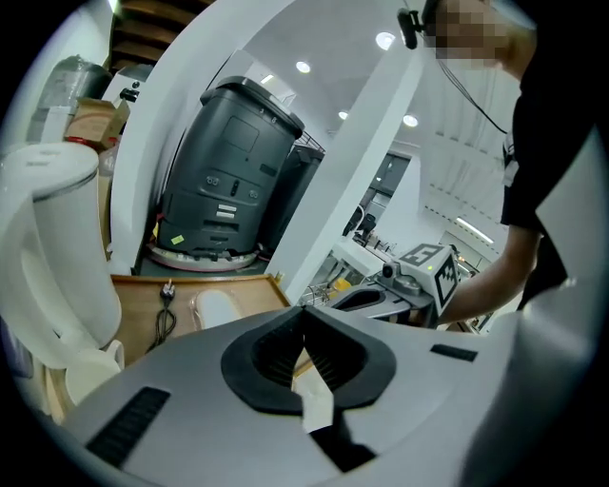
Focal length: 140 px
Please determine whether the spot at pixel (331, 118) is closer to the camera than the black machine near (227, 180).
no
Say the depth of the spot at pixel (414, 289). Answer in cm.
It's about 14.4 cm away.
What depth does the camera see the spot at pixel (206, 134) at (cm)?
Maybe 46.7 cm.
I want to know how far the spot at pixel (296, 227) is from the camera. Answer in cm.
That's 84.5 cm.
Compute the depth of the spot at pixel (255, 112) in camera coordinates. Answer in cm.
It's about 52.2 cm away.
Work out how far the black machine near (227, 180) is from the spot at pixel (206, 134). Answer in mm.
About 232 mm.
